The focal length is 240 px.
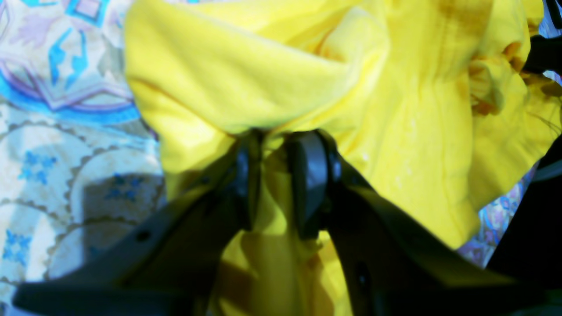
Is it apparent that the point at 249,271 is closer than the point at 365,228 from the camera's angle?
No

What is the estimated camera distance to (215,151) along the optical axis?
0.093m

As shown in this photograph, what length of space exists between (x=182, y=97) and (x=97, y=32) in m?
0.036

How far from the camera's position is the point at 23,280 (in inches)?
2.98

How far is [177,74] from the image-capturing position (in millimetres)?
83

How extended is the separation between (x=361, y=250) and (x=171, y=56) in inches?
3.54

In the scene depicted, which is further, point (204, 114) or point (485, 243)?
point (485, 243)

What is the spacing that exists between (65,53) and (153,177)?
4.9 cm

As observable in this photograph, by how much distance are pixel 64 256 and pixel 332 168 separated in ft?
0.319

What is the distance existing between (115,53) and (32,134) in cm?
3.7

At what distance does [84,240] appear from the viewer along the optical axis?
82mm

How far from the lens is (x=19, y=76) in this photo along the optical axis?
0.240ft

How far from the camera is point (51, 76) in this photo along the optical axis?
7.7cm

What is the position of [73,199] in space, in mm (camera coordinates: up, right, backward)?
(-13, -73, -81)

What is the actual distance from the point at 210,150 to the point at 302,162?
36mm

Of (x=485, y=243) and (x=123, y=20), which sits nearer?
(x=123, y=20)

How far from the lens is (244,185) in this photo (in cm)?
8.7

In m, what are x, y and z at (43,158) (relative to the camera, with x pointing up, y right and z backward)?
(0.001, -0.079, -0.077)

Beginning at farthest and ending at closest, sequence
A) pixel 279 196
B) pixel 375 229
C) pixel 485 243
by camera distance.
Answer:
pixel 485 243 > pixel 279 196 > pixel 375 229

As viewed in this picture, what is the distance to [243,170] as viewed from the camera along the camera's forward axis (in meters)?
0.087

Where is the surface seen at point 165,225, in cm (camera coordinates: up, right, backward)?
(-1.7, -3.1, -6.1)

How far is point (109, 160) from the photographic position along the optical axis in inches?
3.34

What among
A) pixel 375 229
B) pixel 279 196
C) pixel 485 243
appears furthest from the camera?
pixel 485 243
